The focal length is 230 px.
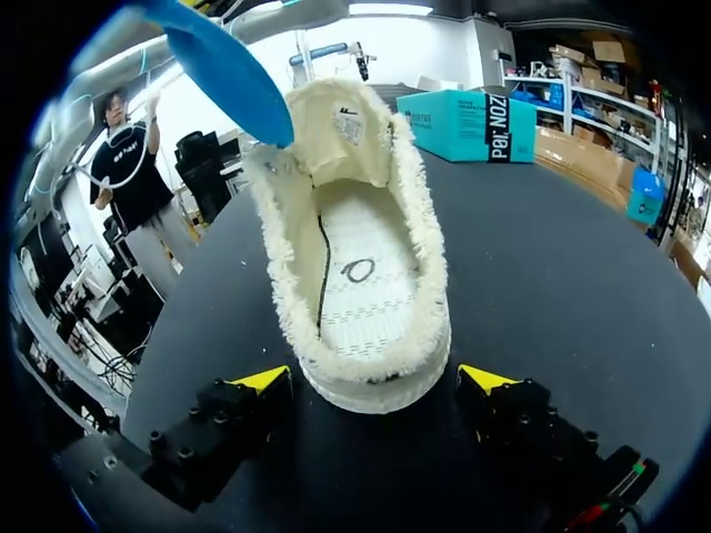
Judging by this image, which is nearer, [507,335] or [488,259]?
[507,335]

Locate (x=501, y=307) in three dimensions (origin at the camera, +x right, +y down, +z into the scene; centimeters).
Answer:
(8.5, 1.6, 13.3)

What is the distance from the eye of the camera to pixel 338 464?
0.08m

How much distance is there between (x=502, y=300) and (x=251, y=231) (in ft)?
0.92

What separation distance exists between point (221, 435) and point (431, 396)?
3.62 inches

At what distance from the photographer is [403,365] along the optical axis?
69mm

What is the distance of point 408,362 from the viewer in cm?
7.0

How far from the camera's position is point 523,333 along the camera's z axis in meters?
0.12

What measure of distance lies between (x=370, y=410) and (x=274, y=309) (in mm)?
104

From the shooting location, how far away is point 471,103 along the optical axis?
29.5cm

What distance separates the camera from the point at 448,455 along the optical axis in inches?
3.08

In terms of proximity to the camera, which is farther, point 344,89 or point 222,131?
point 222,131

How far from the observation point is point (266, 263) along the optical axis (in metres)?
0.20

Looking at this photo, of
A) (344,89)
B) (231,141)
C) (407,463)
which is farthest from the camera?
(231,141)

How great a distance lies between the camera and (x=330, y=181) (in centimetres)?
15.8

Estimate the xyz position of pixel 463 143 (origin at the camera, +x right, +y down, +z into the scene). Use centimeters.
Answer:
(17.3, -25.7, 35.2)

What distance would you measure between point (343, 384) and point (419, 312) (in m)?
0.04

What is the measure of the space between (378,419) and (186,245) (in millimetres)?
1634

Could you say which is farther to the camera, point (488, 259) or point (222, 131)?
point (222, 131)

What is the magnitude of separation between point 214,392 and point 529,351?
152 mm

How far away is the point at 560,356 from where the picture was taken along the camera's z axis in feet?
0.32

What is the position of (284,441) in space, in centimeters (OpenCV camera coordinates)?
(-4.1, 7.7, 8.8)

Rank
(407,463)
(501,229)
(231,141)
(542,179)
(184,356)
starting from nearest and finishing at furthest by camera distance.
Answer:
1. (407,463)
2. (184,356)
3. (501,229)
4. (542,179)
5. (231,141)
